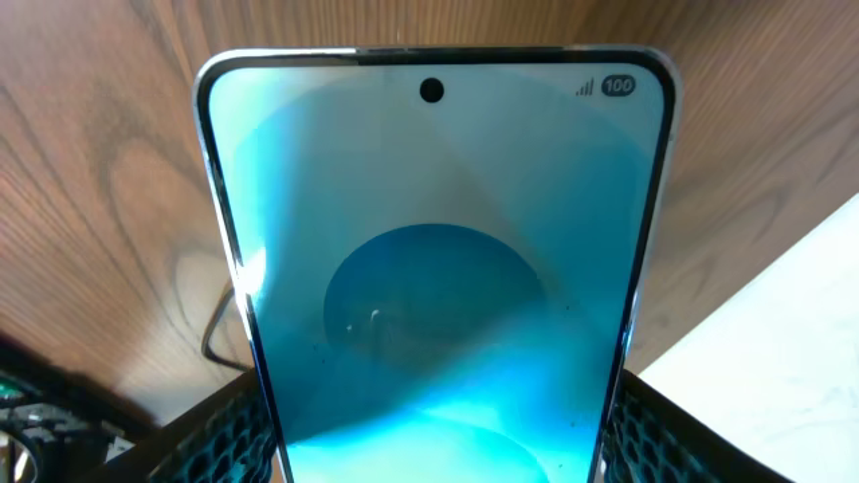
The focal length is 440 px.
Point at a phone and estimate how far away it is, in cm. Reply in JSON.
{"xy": [436, 176], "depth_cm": 7.0}
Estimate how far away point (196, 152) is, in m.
0.23
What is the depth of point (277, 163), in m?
0.07
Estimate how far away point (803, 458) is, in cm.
50.2
